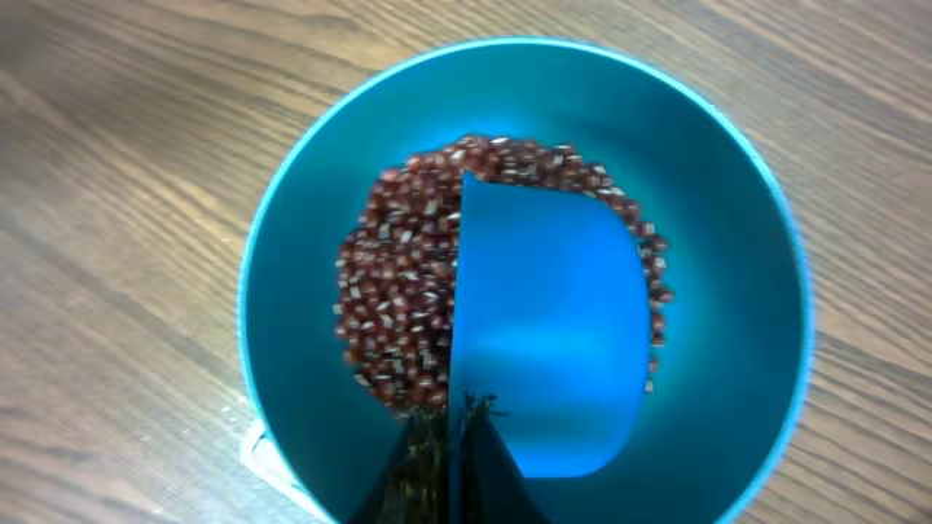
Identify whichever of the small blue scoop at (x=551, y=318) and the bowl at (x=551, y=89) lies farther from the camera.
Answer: The bowl is more distant.
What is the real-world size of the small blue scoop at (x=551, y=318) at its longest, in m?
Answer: It's about 0.070 metres long.
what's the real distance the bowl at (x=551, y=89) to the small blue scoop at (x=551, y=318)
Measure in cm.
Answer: Somewhere around 8.5 centimetres.
